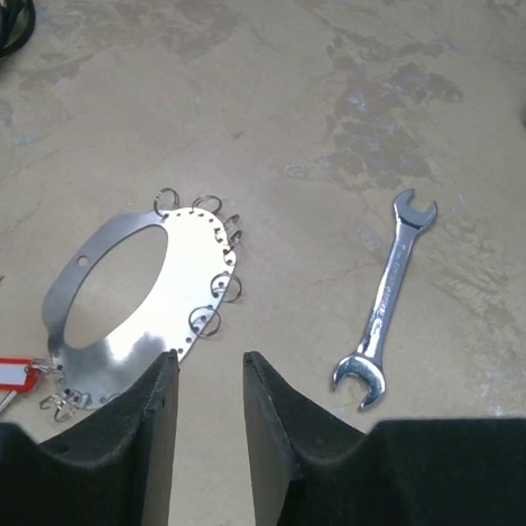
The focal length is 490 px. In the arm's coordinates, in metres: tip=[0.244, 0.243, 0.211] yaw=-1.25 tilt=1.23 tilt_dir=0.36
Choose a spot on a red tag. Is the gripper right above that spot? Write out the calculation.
Red tag: pixel (5, 374)
Where the gripper would land: (240, 418)
Offset right in the image ≈ -0.167 m
Offset up in the image ≈ 0.030 m
Image right, in the arm's axes = (cos(yaw), sin(yaw)) = (cos(-1.25), sin(-1.25)) = (0.315, -0.949)
Image up, in the arm's axes = (-sin(yaw), cos(yaw)) = (0.949, 0.315)
Move = offset right × image right + offset up × image up = -0.167 × (0.315, -0.949) + 0.030 × (0.949, 0.315) = (-0.024, 0.168) m
New position = tip + move = (0.244, 0.243) + (-0.024, 0.168) = (0.220, 0.411) m
Distance to move = √((-0.024)² + 0.168²) = 0.170 m
Lined up (within 0.02 m)? 0.170 ≥ 0.02, so no
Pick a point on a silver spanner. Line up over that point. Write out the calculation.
Silver spanner: pixel (358, 366)
Where the gripper would land: (240, 418)
Offset right in the image ≈ 0.080 m
Offset up in the image ≈ 0.032 m
Image right, in the arm's axes = (cos(yaw), sin(yaw)) = (cos(-1.25), sin(-1.25)) = (0.315, -0.949)
Image up, in the arm's axes = (-sin(yaw), cos(yaw)) = (0.949, 0.315)
Move = offset right × image right + offset up × image up = 0.080 × (0.315, -0.949) + 0.032 × (0.949, 0.315) = (0.056, -0.066) m
New position = tip + move = (0.244, 0.243) + (0.056, -0.066) = (0.300, 0.177) m
Distance to move = √(0.056² + (-0.066)²) = 0.087 m
Lined up before moving (within 0.02 m)? 0.087 ≥ 0.02, so no
